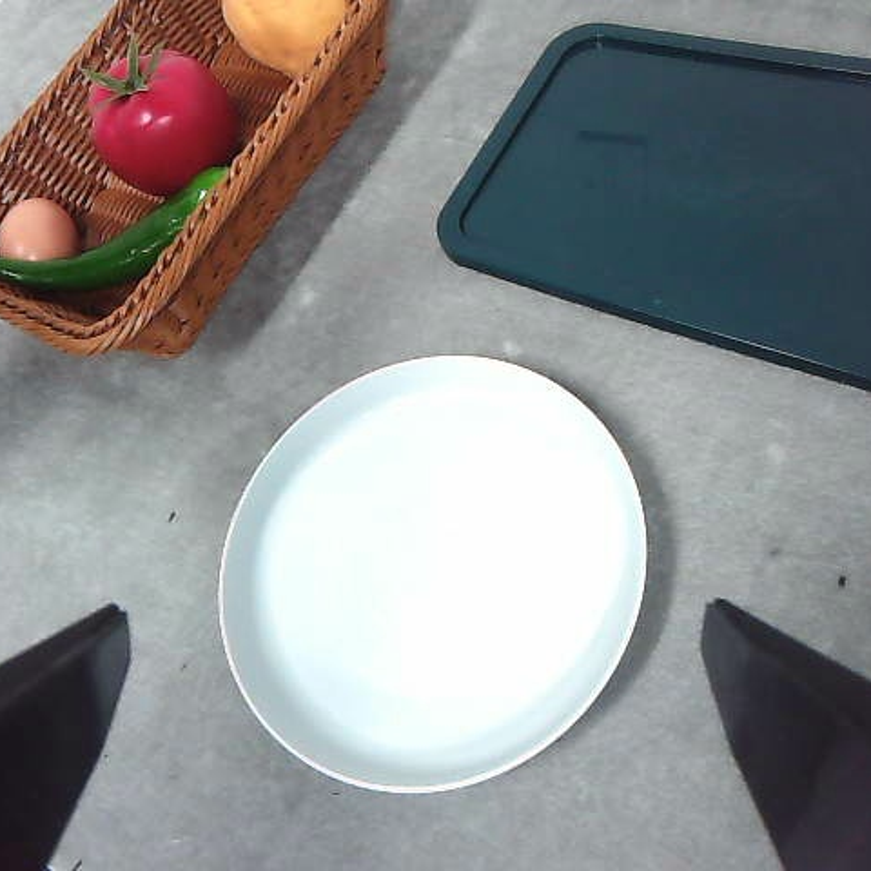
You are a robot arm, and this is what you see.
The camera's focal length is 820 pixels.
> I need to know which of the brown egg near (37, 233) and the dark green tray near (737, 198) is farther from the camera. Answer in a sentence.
Between the dark green tray near (737, 198) and the brown egg near (37, 233), the one that lies farther from the camera is the brown egg.
